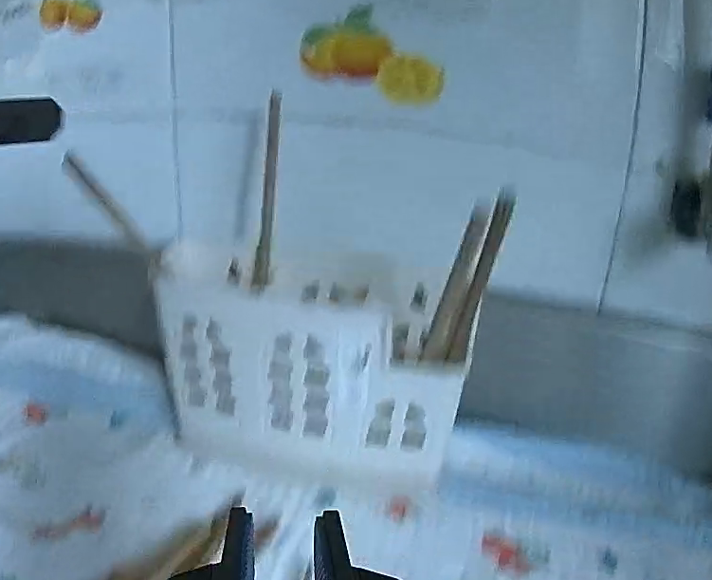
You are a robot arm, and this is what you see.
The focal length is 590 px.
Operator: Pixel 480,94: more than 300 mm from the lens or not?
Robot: yes
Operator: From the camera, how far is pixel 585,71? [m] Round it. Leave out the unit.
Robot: 0.35
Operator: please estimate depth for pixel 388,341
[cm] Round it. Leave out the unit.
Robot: 32
